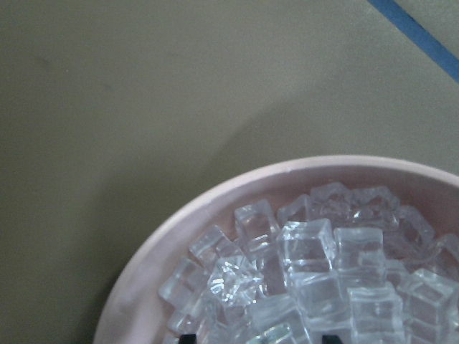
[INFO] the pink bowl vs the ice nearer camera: pink bowl
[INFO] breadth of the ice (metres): 0.028
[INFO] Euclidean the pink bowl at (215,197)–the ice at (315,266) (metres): 0.072
